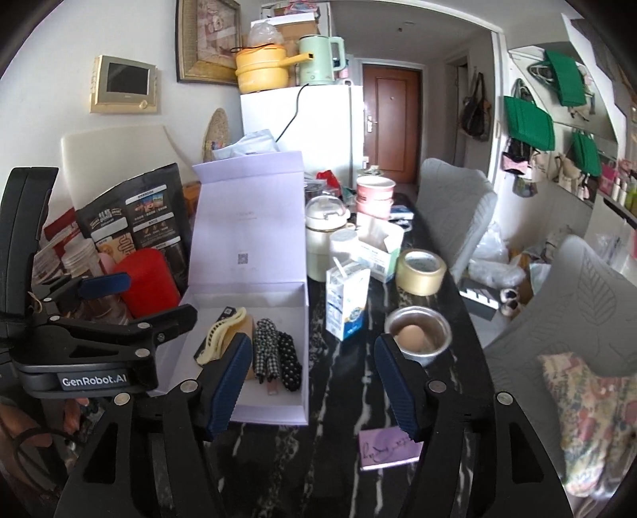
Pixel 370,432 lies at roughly 24 centimeters from the camera.
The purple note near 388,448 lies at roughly 22 centimeters from the camera.
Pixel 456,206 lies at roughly 60 centimeters from the camera.
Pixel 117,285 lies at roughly 17 centimeters from the camera.
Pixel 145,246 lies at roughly 38 centimeters from the camera.
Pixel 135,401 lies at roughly 6 centimeters from the camera.
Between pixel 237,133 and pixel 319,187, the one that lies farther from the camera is pixel 237,133.
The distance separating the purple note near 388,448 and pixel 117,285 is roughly 33 centimeters.
